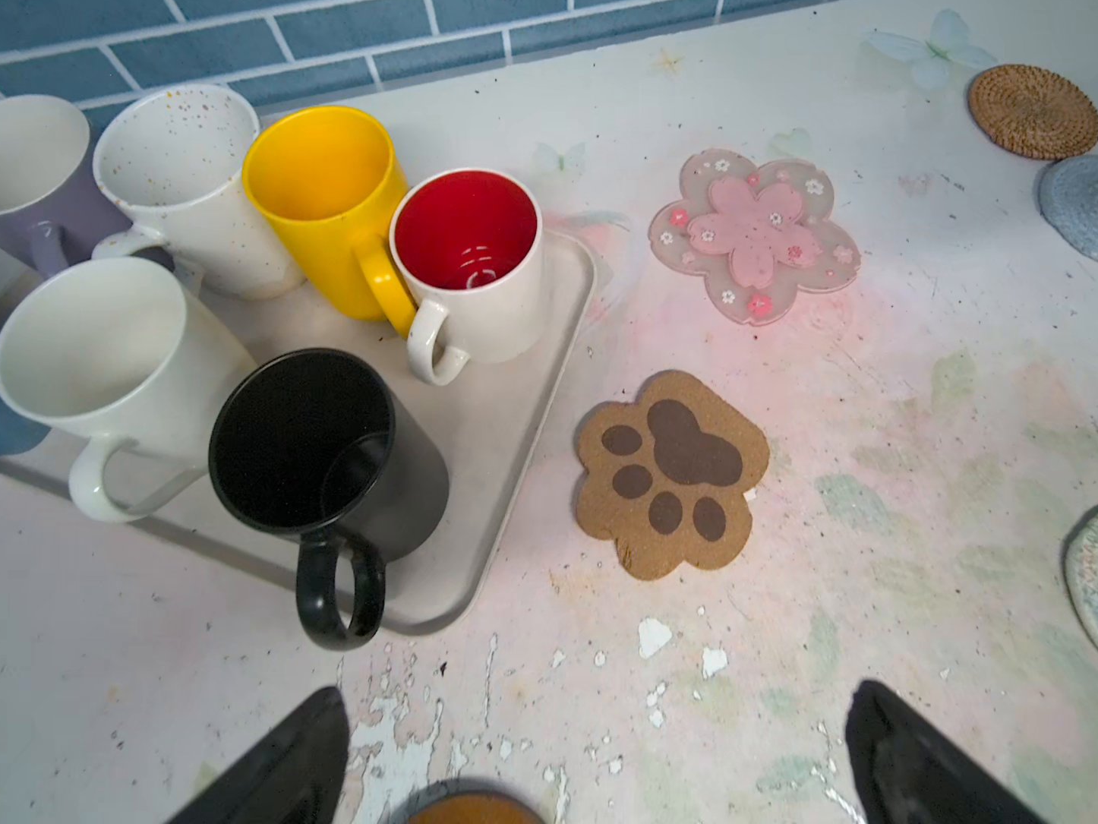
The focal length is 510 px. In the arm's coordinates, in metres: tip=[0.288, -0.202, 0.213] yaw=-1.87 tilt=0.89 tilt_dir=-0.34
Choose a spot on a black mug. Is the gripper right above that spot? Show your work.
Black mug: at (312, 449)
Going straight down, the gripper lands at: (579, 657)
Error right in the picture: about -0.154 m
Error up in the picture: about 0.102 m
Picture right, in the arm's axes = (cos(yaw), sin(yaw)) = (cos(-1.87), sin(-1.87)) = (-0.295, -0.956)
Picture up, in the arm's axes = (-sin(yaw), cos(yaw)) = (0.956, -0.295)
Move = error right * picture right + error up * picture up = -0.154 * (-0.295, -0.956) + 0.102 * (0.956, -0.295) = (0.143, 0.117) m
New position = tip + move = (0.288, -0.202) + (0.143, 0.117) = (0.431, -0.085) m
Distance to move = sqrt(0.143^2 + 0.117^2) = 0.185 m
Lined up (within 0.02 m)? 0.185 >= 0.02, so no
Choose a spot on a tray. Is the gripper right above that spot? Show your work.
Tray: at (524, 402)
Going straight down, the gripper lands at: (579, 657)
Error right in the picture: about -0.039 m
Error up in the picture: about 0.142 m
Picture right, in the arm's axes = (cos(yaw), sin(yaw)) = (cos(-1.87), sin(-1.87)) = (-0.295, -0.956)
Picture up, in the arm's axes = (-sin(yaw), cos(yaw)) = (0.956, -0.295)
Move = error right * picture right + error up * picture up = -0.039 * (-0.295, -0.956) + 0.142 * (0.956, -0.295) = (0.147, -0.005) m
New position = tip + move = (0.288, -0.202) + (0.147, -0.005) = (0.435, -0.207) m
Distance to move = sqrt(0.147^2 + (-0.005)^2) = 0.147 m
Lined up (within 0.02 m)? 0.147 >= 0.02, so no
